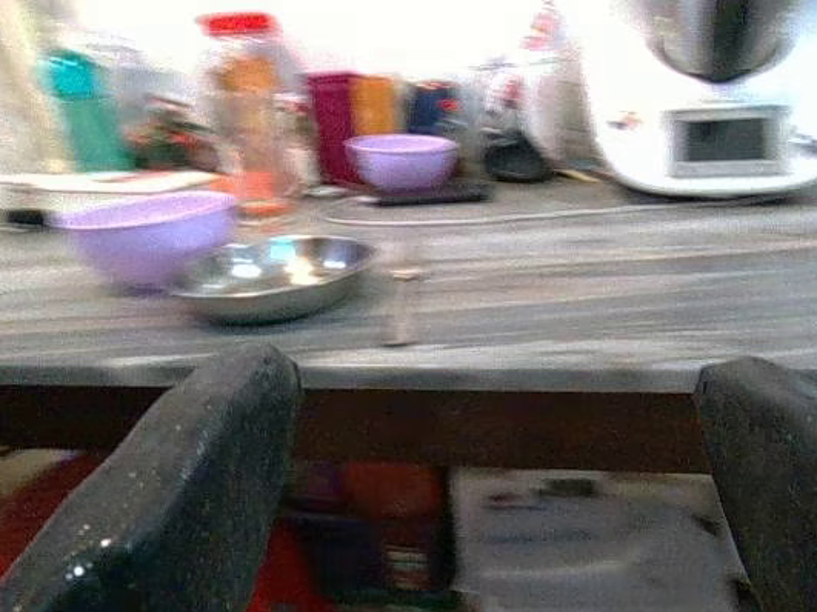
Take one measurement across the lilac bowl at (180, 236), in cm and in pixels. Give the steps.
Physical size ≈ 11.9 cm
Endpoints: (83, 256), (234, 225)
Apparent size = sqrt((234 - 83)^2 + (256 - 225)^2) = 154 px
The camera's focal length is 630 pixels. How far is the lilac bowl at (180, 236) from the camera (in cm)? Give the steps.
Distance = focal length * physical size / apparent size = 630 * 11.9 / 154 = 48.7 cm
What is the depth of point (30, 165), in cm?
105.5
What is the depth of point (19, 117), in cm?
102.7
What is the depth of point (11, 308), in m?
0.514
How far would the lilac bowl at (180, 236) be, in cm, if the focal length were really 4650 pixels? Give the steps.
Distance = focal length * physical size / apparent size = 4650 * 11.9 / 154 = 359.3 cm
